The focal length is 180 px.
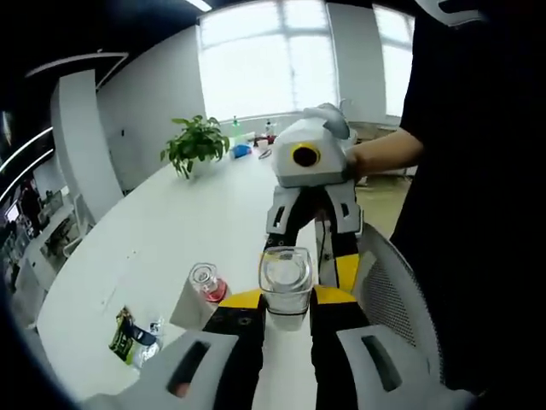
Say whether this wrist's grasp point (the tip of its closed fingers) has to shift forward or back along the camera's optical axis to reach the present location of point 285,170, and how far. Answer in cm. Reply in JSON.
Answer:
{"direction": "forward", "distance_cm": 5.9}

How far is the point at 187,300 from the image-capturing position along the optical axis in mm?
166

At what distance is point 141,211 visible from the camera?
28.28 inches

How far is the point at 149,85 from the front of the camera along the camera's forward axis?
1.787m

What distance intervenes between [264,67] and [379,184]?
2.198 metres

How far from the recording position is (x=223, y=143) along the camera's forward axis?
99.9 centimetres

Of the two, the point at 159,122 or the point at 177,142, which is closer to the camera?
the point at 177,142

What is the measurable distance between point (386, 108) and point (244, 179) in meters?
2.235

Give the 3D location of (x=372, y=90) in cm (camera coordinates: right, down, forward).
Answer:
(123.2, -147.3, 175.2)

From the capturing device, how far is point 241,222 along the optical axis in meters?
0.571

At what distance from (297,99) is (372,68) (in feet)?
3.724

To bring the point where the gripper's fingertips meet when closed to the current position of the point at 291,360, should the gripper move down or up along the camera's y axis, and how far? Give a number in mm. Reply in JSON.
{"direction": "down", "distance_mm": 216}

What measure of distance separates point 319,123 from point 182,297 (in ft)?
0.765

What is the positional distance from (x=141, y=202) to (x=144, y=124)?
228.6 centimetres

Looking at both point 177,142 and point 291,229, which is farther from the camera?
point 177,142

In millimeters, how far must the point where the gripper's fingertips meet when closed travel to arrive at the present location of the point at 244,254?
350

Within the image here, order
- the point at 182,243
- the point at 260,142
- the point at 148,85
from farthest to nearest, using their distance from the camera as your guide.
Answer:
the point at 148,85
the point at 260,142
the point at 182,243

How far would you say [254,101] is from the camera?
2041 mm

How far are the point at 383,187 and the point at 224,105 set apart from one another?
2.416 m

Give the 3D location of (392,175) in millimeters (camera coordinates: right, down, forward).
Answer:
(1808, -463, 2380)

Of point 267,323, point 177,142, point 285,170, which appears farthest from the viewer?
point 177,142

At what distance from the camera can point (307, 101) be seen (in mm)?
1997

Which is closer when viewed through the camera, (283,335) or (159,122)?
(283,335)

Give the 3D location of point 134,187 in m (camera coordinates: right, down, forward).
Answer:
(-2.796, -0.348, 2.725)

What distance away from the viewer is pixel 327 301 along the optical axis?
8.2 centimetres

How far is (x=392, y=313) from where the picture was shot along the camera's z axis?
0.585ft

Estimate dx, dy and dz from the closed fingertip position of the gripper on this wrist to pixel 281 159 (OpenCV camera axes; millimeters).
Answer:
(7, -96, 50)
